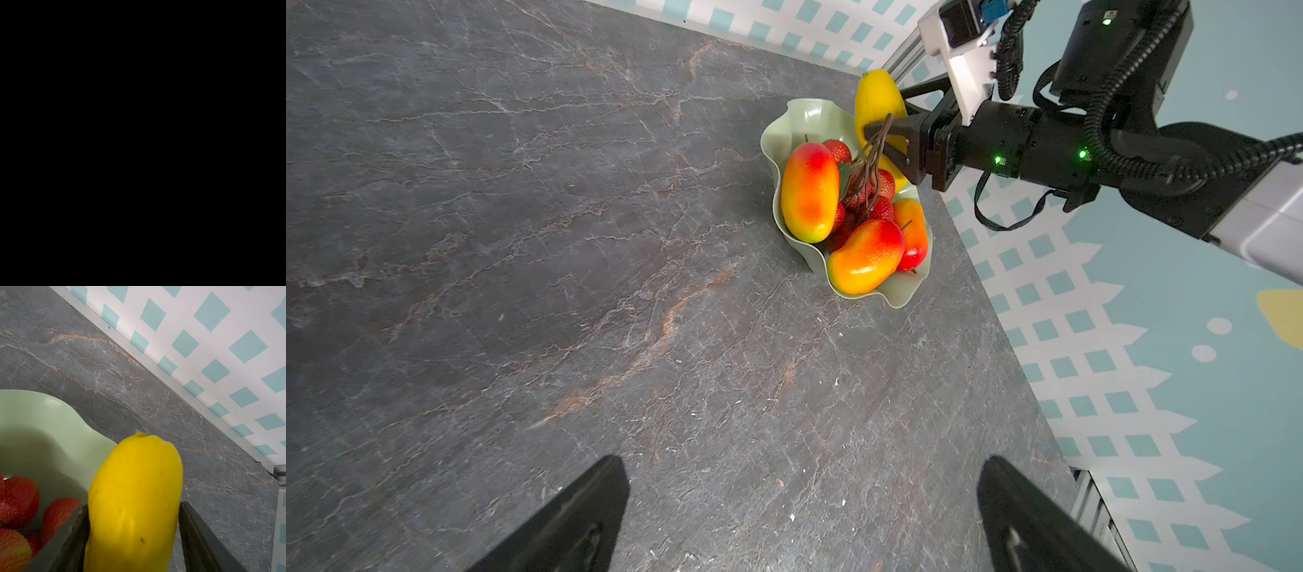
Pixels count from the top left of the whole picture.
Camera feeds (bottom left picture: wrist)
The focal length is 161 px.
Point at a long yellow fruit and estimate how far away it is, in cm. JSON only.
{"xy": [132, 484], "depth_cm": 7.4}
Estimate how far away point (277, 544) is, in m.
0.277
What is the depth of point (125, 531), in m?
0.067
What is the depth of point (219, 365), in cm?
23.2
